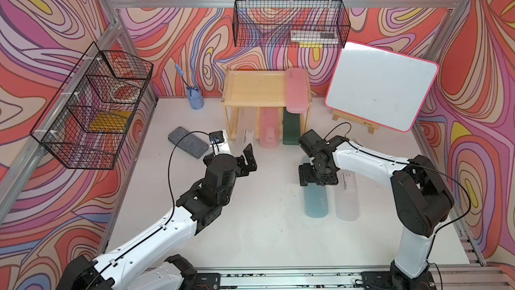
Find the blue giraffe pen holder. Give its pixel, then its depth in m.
(196, 100), 1.147 m
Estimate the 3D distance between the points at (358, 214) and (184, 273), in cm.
55.8
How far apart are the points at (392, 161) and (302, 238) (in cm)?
43.3
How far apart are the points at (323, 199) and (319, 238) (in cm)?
12.2
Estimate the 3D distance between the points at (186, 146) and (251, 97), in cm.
32.3
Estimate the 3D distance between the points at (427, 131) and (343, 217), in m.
0.560
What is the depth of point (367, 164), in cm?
58.4
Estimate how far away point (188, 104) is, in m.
1.189
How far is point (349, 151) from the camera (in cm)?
63.9
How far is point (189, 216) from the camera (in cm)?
54.6
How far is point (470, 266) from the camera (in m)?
0.805
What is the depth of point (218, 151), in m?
0.678
